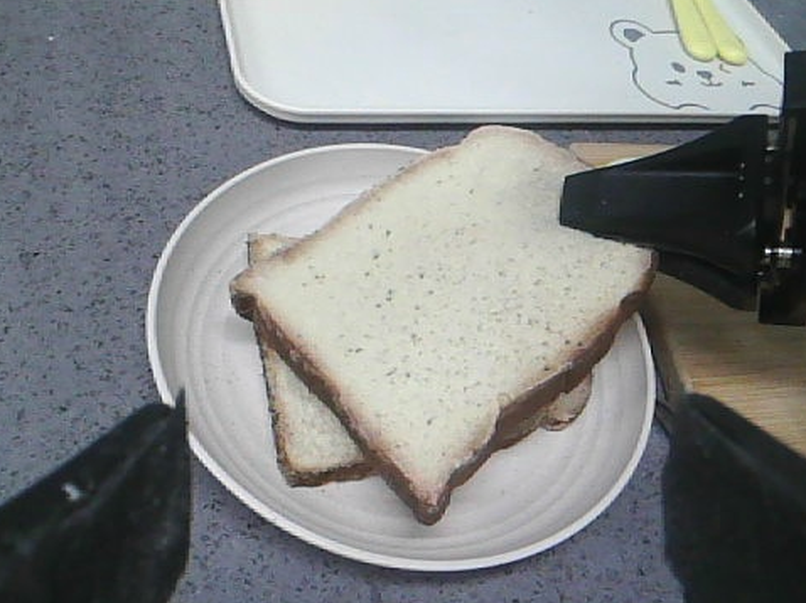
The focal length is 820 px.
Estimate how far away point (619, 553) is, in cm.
30.7
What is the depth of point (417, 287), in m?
0.301
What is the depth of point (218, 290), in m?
0.336
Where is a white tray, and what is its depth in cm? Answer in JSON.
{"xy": [491, 27], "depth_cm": 53.5}
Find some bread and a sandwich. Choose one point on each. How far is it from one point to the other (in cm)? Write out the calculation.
Bread: at (451, 307), depth ~ 30.0 cm
Sandwich: at (307, 433), depth ~ 29.0 cm
Offset across the image ~ 6.7 cm
Depth offset = 30.0 - 29.0 = 1.0 cm
Total distance = sqrt(offset across the image**2 + depth offset**2) = sqrt(6.7**2 + 1.0**2) = 6.8 cm
